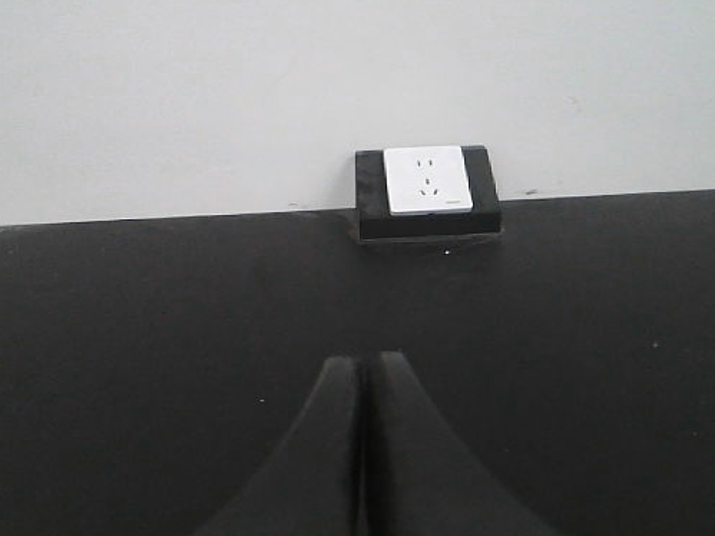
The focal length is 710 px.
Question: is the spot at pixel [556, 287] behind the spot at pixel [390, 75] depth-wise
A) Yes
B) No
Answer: B) No

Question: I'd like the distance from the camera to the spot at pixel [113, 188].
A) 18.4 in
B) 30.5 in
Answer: B) 30.5 in

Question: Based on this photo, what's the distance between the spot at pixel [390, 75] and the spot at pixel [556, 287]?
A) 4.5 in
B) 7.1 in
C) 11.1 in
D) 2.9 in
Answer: C) 11.1 in

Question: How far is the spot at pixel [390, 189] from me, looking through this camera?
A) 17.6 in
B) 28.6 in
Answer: B) 28.6 in

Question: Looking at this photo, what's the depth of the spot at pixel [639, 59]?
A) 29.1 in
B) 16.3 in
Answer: A) 29.1 in

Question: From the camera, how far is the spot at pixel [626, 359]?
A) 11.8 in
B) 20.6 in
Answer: B) 20.6 in

